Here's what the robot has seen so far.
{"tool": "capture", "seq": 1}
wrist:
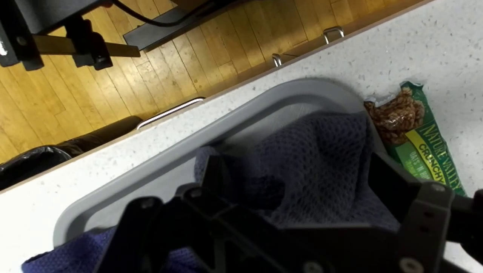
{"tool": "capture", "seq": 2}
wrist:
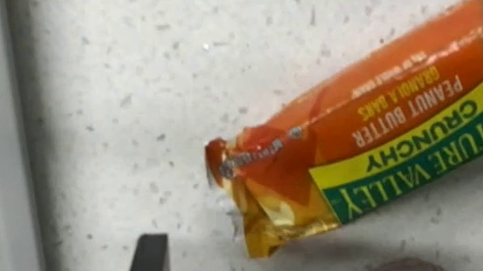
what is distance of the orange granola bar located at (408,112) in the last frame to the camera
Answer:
roughly 18.7 cm
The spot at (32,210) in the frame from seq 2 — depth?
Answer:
roughly 20.1 cm
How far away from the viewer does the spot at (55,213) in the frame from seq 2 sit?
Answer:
roughly 21.3 cm
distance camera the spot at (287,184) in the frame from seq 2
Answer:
roughly 19.1 cm
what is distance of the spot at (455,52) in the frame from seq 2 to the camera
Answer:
roughly 18.5 cm
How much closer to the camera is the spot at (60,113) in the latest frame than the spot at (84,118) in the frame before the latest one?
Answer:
95.0 cm
